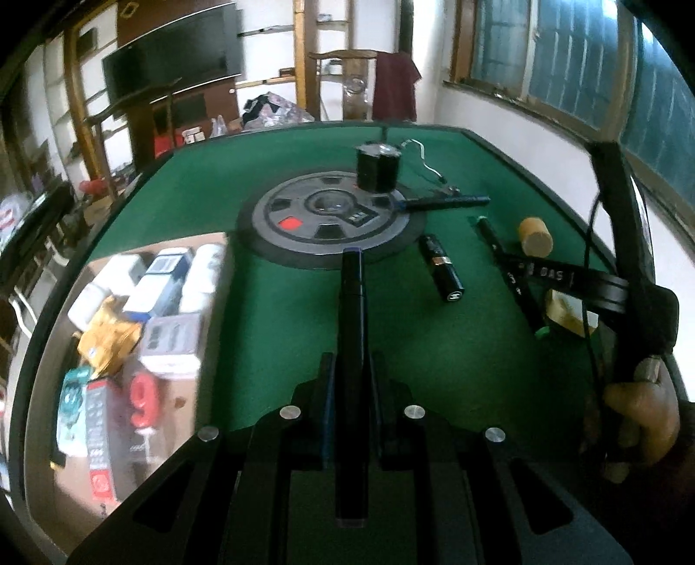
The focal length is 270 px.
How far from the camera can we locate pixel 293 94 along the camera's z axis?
5.118 ft

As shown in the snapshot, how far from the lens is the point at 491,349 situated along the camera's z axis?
18.3cm

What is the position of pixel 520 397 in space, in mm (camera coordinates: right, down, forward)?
(126, 75, 156)

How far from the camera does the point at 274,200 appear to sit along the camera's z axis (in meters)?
0.313

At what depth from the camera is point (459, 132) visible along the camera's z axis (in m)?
0.581

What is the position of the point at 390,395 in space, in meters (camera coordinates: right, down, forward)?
(0.014, 0.035, 0.087)

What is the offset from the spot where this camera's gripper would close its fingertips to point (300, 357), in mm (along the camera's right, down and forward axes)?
(-33, 9, 50)

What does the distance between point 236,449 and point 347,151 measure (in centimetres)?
47.0

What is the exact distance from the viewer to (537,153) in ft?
3.000

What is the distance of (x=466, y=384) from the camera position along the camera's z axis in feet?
0.545

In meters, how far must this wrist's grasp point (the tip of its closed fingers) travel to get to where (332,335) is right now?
0.064

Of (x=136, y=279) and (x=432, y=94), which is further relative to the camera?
(x=432, y=94)

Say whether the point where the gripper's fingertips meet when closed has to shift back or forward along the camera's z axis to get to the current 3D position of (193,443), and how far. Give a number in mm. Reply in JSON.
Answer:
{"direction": "back", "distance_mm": 70}

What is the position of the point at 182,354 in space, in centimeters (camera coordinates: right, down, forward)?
(-10.2, 3.7, 13.8)

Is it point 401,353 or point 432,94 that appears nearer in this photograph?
point 401,353

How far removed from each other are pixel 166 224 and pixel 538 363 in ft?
1.464

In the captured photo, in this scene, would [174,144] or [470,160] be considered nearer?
[470,160]

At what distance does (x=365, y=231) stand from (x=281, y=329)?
135 mm

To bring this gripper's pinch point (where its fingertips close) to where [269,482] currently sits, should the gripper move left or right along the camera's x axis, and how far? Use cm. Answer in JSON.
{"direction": "left", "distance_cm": 1.9}

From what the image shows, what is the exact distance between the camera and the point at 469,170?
0.403 m

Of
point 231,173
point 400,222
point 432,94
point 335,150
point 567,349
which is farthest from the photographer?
point 432,94

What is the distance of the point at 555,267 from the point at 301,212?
0.843ft

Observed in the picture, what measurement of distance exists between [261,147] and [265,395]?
1.586 ft

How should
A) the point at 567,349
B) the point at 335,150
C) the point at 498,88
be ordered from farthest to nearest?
the point at 498,88
the point at 335,150
the point at 567,349

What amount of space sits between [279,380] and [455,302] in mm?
152

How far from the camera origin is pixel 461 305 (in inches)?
8.30

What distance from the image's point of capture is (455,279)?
0.690 ft
